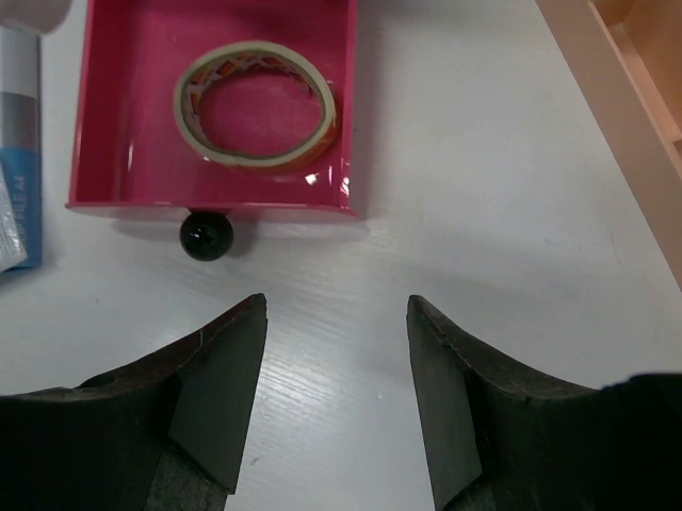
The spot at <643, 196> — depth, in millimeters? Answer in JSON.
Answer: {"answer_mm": 225}
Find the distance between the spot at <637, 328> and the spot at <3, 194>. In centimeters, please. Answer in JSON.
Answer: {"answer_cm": 39.8}
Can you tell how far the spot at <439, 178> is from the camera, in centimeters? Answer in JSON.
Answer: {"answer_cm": 25.2}
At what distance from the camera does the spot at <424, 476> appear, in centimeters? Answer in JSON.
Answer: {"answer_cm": 23.1}
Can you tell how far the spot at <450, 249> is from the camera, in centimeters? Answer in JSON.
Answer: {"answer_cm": 24.5}
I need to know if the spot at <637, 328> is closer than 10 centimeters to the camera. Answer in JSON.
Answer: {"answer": false}
